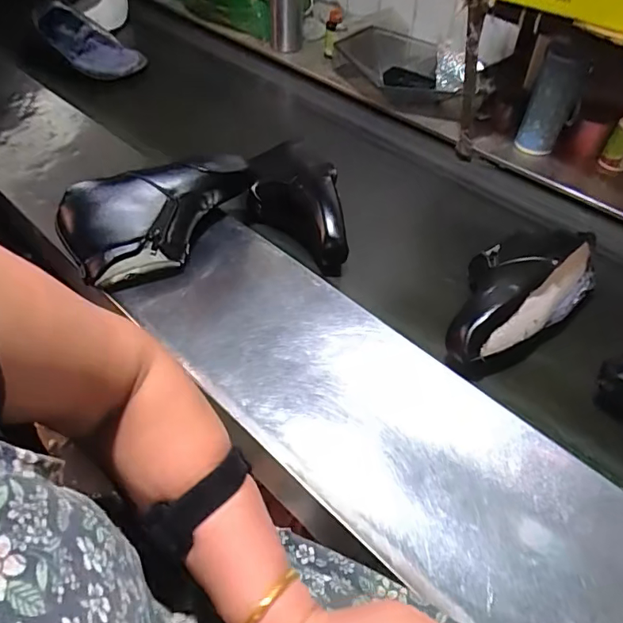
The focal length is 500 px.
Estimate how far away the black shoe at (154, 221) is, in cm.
68.4
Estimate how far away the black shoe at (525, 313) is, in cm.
66.9
